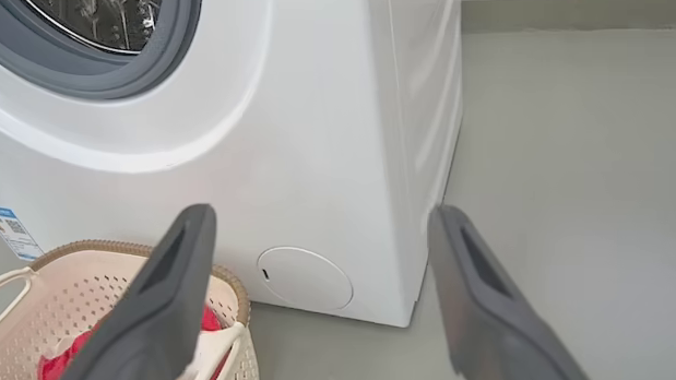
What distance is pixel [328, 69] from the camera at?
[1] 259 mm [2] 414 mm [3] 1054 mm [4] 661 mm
2
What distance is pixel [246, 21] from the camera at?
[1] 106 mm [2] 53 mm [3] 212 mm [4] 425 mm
4
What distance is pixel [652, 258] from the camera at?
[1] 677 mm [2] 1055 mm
1
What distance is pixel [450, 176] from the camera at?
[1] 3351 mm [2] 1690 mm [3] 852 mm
3
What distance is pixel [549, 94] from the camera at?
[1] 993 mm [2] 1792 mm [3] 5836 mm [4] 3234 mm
1
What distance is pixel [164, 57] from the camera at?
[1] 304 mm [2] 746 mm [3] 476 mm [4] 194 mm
3
